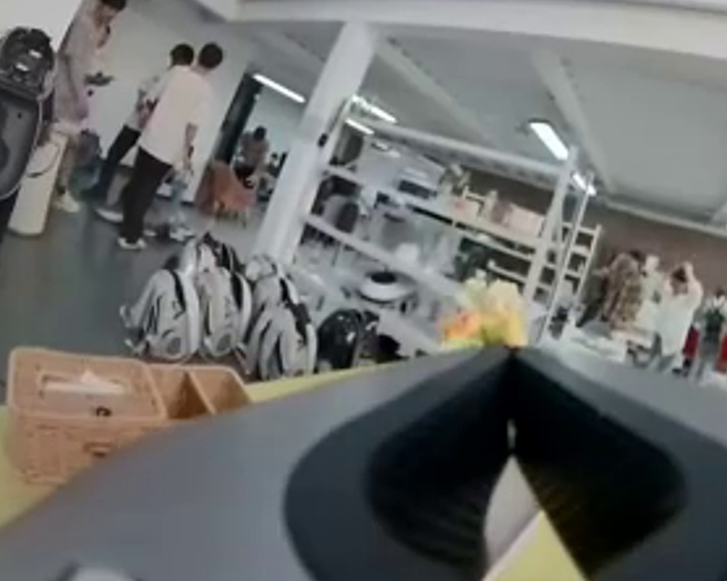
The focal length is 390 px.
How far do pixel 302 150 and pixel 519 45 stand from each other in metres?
1.875

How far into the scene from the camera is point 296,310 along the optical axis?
2278 millimetres

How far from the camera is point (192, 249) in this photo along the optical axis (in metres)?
2.557

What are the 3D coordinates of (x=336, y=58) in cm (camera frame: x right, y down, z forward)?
(-32.5, -184.5, 295.1)

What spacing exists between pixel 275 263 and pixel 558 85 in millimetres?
2678

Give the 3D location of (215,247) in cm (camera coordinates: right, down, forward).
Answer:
(-101.3, -25.7, 282.2)

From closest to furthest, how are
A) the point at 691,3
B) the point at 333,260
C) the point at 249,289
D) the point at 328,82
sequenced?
the point at 691,3
the point at 249,289
the point at 328,82
the point at 333,260

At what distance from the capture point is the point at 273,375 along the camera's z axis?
2.252 metres

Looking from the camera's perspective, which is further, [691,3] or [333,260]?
[333,260]

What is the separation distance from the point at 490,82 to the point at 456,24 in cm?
190.8

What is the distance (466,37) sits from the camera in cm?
232.7

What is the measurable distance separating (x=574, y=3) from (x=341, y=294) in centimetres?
253.4

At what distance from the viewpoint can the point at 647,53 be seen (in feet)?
4.944

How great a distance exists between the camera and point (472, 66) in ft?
11.853

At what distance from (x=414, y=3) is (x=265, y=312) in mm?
2389

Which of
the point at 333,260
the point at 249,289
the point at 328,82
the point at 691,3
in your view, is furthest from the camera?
the point at 333,260

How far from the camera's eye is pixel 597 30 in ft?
5.318

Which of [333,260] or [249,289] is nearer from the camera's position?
[249,289]

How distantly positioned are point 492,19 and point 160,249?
3.295 m

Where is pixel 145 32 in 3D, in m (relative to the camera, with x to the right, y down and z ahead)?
(-3.032, -2.948, 4.374)

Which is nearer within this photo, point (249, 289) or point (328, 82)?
point (249, 289)

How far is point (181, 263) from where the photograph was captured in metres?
2.465

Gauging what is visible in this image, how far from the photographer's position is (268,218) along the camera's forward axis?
10.929ft
